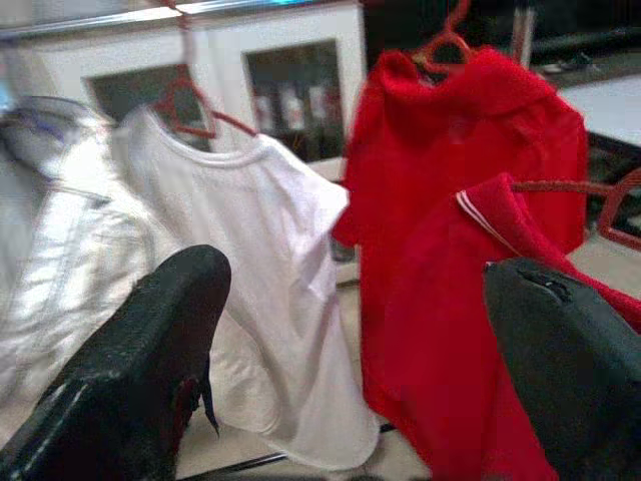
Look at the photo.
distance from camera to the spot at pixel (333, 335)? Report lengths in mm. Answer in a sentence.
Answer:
The spot at pixel (333, 335) has a depth from the camera of 501 mm.
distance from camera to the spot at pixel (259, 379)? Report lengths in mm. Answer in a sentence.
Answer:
The spot at pixel (259, 379) has a depth from the camera of 529 mm.
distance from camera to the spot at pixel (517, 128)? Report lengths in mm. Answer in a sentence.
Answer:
The spot at pixel (517, 128) has a depth from the camera of 419 mm.
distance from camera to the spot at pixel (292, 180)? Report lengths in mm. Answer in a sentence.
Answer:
The spot at pixel (292, 180) has a depth from the camera of 393 mm.
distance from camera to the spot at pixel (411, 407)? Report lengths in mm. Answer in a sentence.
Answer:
The spot at pixel (411, 407) has a depth from the camera of 487 mm.
